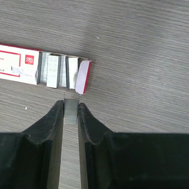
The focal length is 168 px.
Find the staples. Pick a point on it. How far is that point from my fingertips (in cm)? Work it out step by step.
Where the fingertips would meet: pixel (70, 106), depth ≈ 14.9 cm
Staples: pixel (71, 112), depth ≈ 14.6 cm
Forward = object depth − fingertip depth = 14.6 − 14.9 = -0.3 cm
Right of the fingertips ≈ 0.1 cm
Down from the fingertips ≈ 0.5 cm
Distance = √(forward² + right² + down²) = √((-0.3)² + 0.1² + 0.5²) = 0.6 cm
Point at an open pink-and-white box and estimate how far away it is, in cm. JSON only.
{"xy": [13, 63], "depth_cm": 18.7}
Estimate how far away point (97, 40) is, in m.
0.175
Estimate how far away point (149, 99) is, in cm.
18.2
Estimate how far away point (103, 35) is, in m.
0.173
